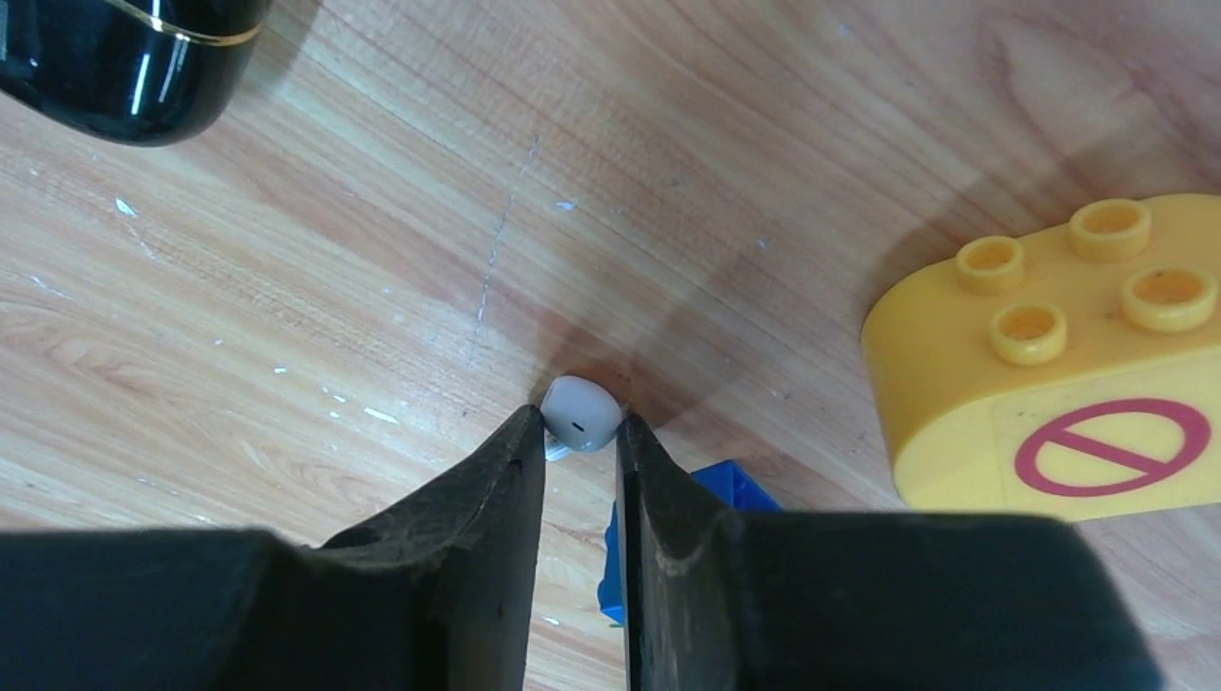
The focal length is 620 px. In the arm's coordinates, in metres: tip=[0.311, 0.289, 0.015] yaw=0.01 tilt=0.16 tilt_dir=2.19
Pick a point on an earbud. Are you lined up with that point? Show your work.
Earbud: pixel (582, 416)
Where the gripper would land: (579, 416)
Error right in the picture: about 0.002 m
Error up in the picture: about 0.006 m
Picture right, in the arm's axes = (cos(yaw), sin(yaw)) = (cos(0.01), sin(0.01)) = (1.000, 0.010)
Picture up, in the arm's axes = (-sin(yaw), cos(yaw)) = (-0.010, 1.000)
Move = error right * picture right + error up * picture up = 0.002 * (1.000, 0.010) + 0.006 * (-0.010, 1.000) = (0.002, 0.006) m
Goal = tip + move = (0.311, 0.289) + (0.002, 0.006) = (0.313, 0.295) m
Length of the move = sqrt(0.002^2 + 0.006^2) = 0.006 m
Lined up (within 0.02 m)? 0.006 < 0.02, so yes
